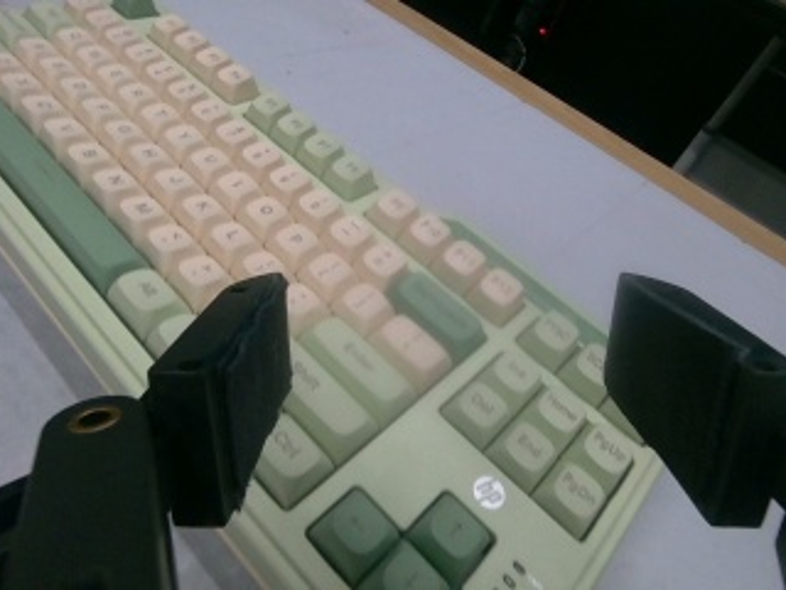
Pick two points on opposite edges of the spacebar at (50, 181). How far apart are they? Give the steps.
Physical size ≈ 1.7 cm
Edge pixels: (27, 202), (64, 170)
Size in the image = √((64 - 27)² + (202 - 170)²) = 49 px
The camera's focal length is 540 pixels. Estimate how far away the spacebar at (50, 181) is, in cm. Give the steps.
Depth = focal length × physical size / size in the image = 540 × 1.7 / 49 = 18.7 cm
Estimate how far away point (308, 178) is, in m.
0.226
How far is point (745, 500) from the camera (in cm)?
7.3
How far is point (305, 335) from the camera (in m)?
0.179
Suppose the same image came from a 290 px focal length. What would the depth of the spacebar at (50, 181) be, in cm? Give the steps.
Depth = focal length × physical size / size in the image = 290 × 1.7 / 49 = 10.1 cm
